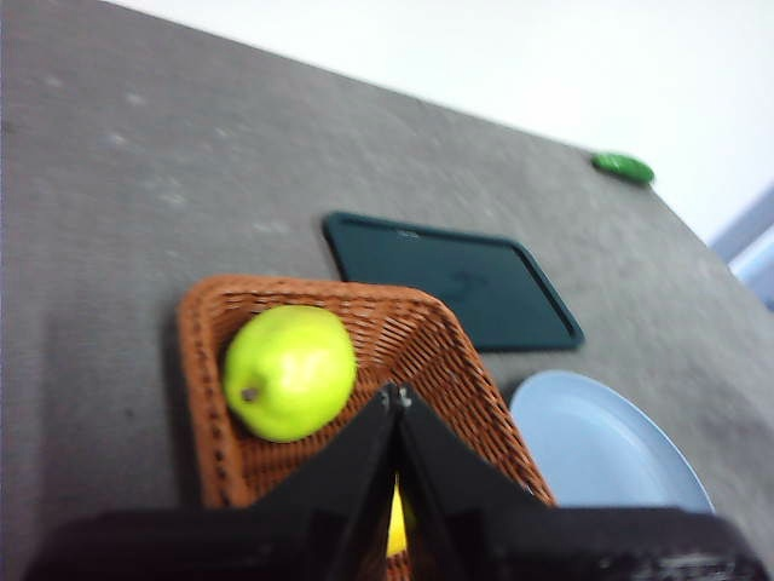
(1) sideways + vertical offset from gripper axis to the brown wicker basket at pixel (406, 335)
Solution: You'd move 8 millimetres to the right and 101 millimetres down.
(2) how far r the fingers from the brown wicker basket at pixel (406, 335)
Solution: Looks like 272 millimetres.
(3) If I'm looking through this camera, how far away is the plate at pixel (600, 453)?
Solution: 471 millimetres from the camera.
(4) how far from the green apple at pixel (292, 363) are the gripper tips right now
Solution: About 156 millimetres.
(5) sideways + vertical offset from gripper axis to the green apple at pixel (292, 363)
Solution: The alignment correction needed for the green apple at pixel (292, 363) in the gripper frame is 53 millimetres to the left and 61 millimetres down.
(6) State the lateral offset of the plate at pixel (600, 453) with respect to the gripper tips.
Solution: About 174 millimetres to the right, I think.
